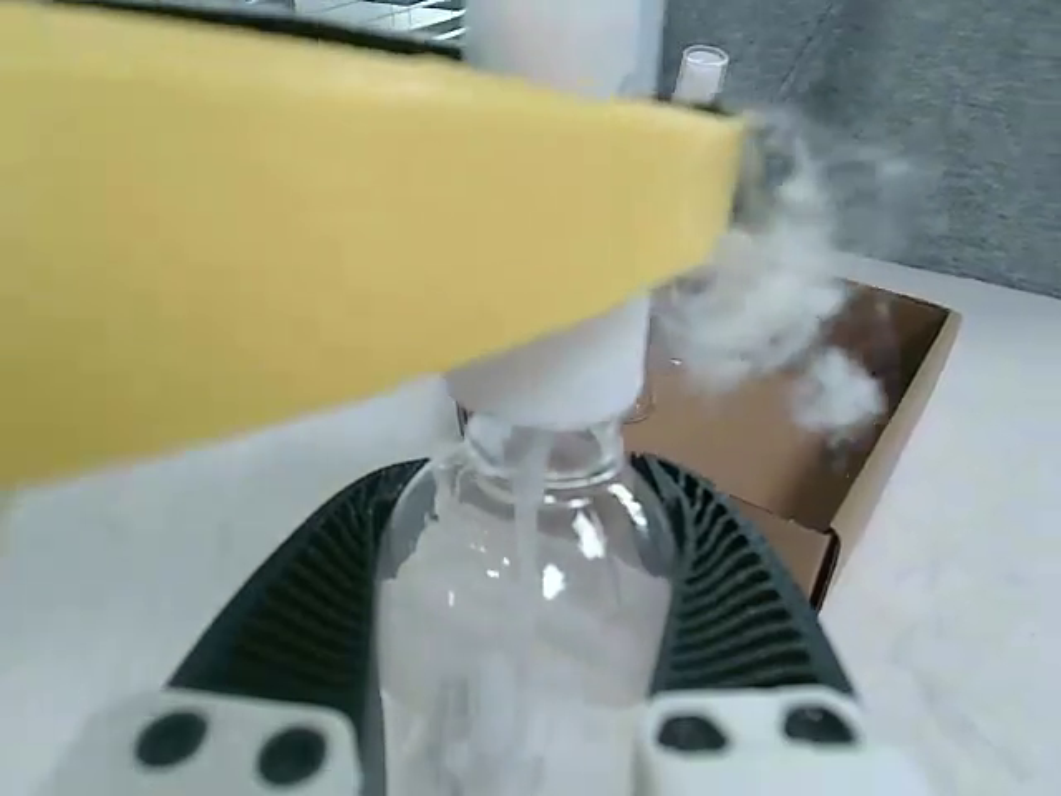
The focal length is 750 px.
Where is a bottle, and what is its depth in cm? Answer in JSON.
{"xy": [524, 564], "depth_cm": 10.9}
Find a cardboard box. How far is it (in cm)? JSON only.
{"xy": [808, 490], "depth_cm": 31.1}
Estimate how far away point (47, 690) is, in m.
0.25
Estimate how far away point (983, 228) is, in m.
0.41
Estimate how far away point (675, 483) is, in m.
0.12
